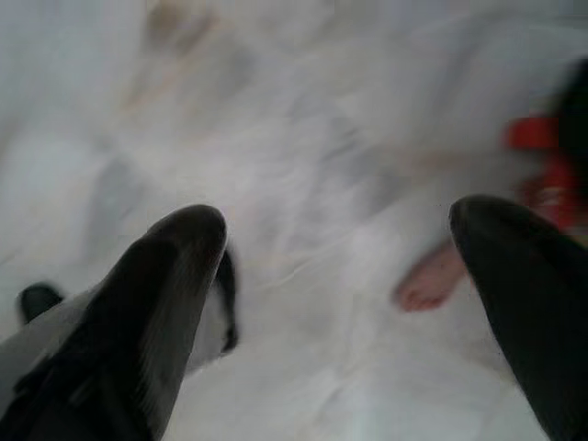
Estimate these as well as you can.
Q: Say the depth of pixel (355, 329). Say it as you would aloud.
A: sixty-six centimetres
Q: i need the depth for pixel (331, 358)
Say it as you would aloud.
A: sixty-five centimetres
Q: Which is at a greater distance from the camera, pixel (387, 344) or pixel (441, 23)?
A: pixel (441, 23)
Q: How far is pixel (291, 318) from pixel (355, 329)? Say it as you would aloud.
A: eleven centimetres
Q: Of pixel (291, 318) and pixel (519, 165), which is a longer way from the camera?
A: pixel (519, 165)
